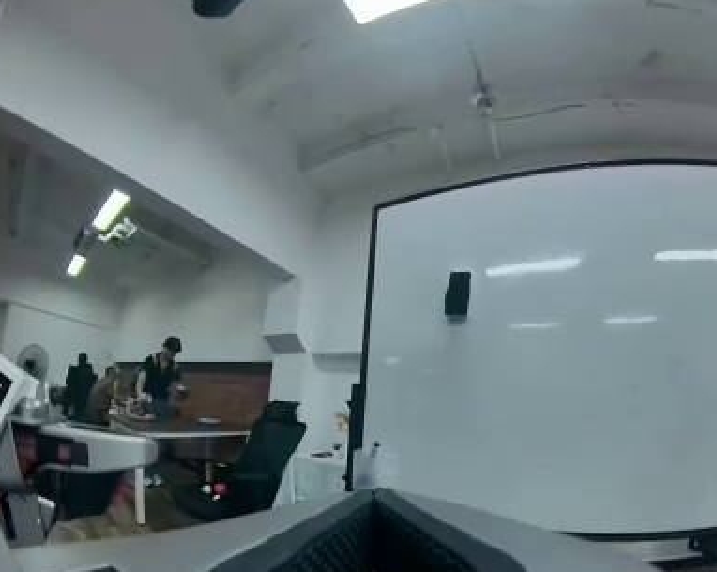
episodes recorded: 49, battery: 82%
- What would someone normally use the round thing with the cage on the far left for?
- It's a fan, used to move air and keep people cool.
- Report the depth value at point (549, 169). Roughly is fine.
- 2 feet
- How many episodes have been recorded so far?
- 49 episodes
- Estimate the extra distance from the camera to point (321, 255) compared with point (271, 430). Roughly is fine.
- 3 feet
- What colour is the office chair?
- Black
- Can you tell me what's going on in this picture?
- A wide view of a white-walled room shows a large board on the right, with an office chair and a few people around a table in the background on the left.
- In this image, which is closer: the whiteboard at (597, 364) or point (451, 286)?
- The whiteboard at (597, 364)
